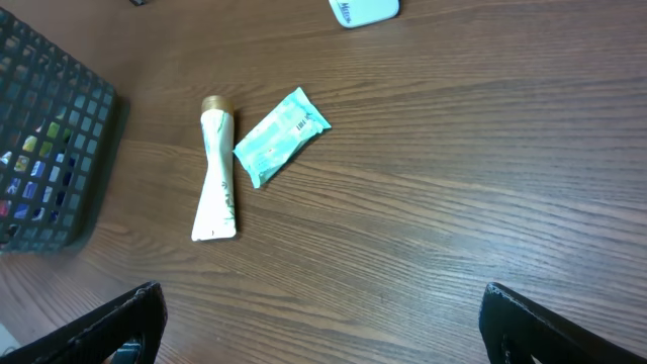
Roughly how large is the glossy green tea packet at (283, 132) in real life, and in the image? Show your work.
Real span: about 12.4 cm
Opposite edges: (244, 166), (313, 107)
Apparent span = sqrt((313 - 244)^2 + (166 - 107)^2) = 91 px
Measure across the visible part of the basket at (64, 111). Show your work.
Real span: about 35.2 cm
Opposite edges: (63, 52), (63, 247)
Apparent span = 247 - 52 = 195 px
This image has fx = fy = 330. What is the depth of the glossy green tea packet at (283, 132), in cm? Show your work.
Distance = focal length * real span / apparent span = 330 * 12.4 / 91 = 45.0 cm
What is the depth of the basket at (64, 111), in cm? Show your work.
Distance = focal length * real span / apparent span = 330 * 35.2 / 195 = 59.6 cm
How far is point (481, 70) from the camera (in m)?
0.361
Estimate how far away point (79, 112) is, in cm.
60.5
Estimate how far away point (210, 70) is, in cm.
61.2
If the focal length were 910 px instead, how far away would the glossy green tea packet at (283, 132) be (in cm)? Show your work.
Distance = focal length * real span / apparent span = 910 * 12.4 / 91 = 124.0 cm
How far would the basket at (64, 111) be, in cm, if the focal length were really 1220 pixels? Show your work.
Distance = focal length * real span / apparent span = 1220 * 35.2 / 195 = 220.2 cm
